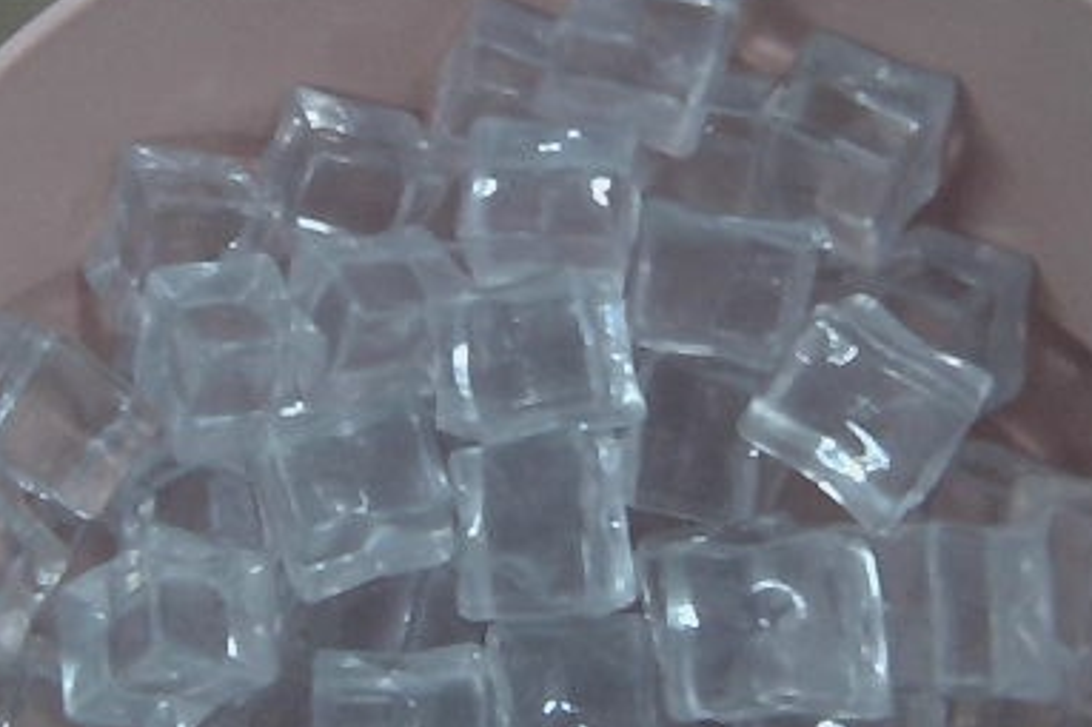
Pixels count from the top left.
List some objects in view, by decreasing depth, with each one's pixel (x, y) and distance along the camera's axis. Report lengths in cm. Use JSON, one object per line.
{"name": "clear plastic ice cube", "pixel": [332, 163], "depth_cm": 20.3}
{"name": "clear plastic ice cube", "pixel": [169, 206], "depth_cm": 19.9}
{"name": "clear plastic ice cube", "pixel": [223, 346], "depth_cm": 18.9}
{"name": "clear plastic ice cube", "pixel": [534, 195], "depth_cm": 18.8}
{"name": "clear plastic ice cube", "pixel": [349, 497], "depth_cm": 18.2}
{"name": "clear plastic ice cube", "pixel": [731, 289], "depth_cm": 18.2}
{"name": "clear plastic ice cube", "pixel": [540, 352], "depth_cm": 18.2}
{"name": "clear plastic ice cube", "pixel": [853, 135], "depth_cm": 18.2}
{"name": "clear plastic ice cube", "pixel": [543, 517], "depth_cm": 17.7}
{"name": "clear plastic ice cube", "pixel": [859, 403], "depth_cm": 17.6}
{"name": "clear plastic ice cube", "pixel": [794, 622], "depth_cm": 16.7}

